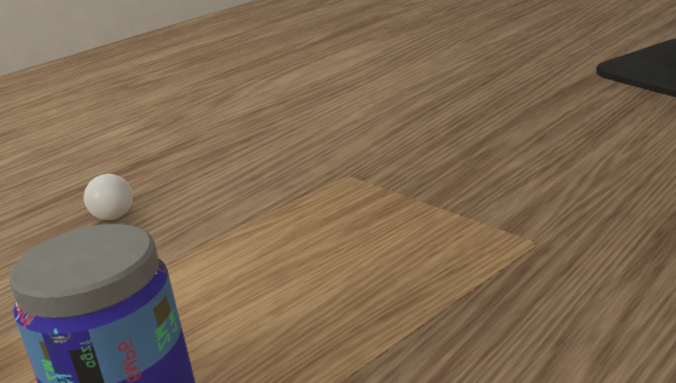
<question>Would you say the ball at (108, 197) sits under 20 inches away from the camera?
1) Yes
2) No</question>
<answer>2</answer>
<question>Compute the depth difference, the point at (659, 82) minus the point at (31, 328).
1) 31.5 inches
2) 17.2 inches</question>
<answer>2</answer>
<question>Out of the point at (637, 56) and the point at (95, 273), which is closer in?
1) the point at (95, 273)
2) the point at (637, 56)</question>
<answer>1</answer>
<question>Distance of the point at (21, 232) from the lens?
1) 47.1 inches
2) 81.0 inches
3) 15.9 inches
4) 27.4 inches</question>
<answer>4</answer>
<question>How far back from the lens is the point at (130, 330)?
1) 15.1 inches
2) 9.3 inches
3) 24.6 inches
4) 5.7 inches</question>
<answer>1</answer>
